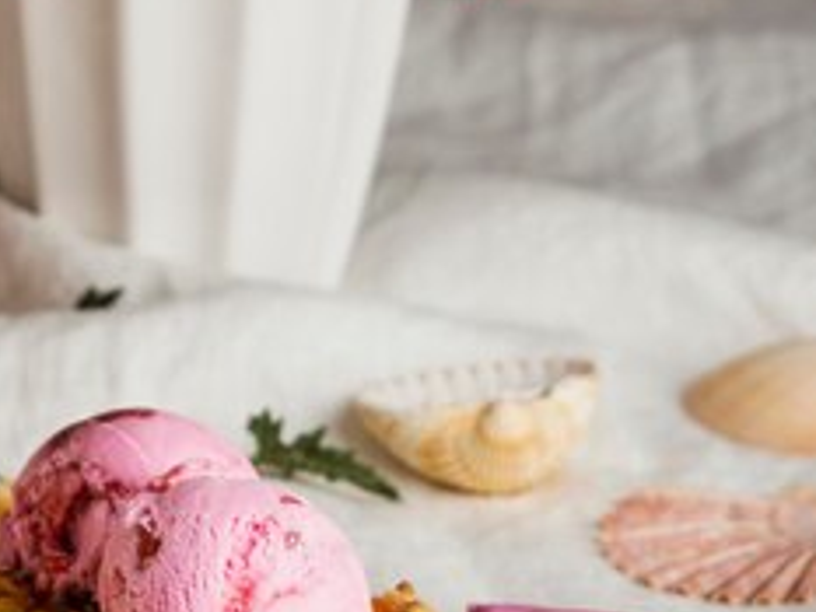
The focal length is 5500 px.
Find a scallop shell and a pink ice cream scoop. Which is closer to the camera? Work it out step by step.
Scallop shell: pixel (485, 421), depth ≈ 130.1 cm
Pink ice cream scoop: pixel (232, 596), depth ≈ 107.0 cm
Comparison: 107.0 < 130.1
Closer: pink ice cream scoop
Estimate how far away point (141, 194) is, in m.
1.44
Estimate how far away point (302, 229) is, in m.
1.45
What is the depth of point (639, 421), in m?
1.37
